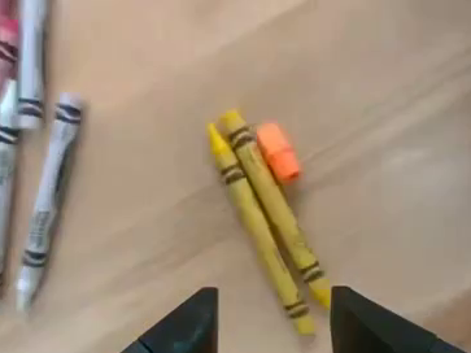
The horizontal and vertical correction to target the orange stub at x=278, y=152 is 0.6 cm right and 2.9 cm up.
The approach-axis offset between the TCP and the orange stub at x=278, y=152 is 7.5 cm.
